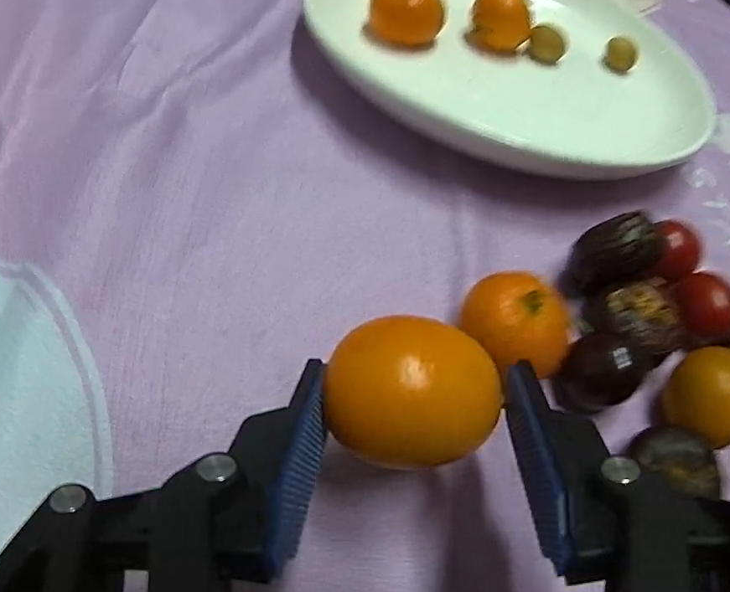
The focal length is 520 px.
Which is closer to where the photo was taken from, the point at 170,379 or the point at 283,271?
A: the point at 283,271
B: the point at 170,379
B
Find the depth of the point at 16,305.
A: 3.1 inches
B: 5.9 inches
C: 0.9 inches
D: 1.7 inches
B
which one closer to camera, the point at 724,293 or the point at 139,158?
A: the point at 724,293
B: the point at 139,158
A
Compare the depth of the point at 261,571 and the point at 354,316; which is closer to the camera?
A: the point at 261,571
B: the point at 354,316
A
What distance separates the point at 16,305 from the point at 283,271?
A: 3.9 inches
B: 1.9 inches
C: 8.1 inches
A
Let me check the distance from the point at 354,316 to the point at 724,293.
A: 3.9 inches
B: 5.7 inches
B
